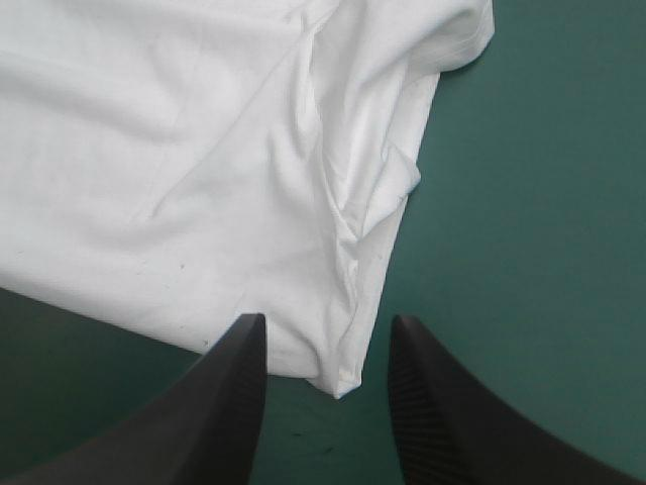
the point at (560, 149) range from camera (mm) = 301
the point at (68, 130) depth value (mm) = 336
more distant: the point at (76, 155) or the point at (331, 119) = point at (76, 155)
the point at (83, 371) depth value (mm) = 307
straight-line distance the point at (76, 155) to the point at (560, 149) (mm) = 307
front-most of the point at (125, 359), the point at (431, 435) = point at (431, 435)
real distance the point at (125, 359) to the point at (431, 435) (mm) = 265
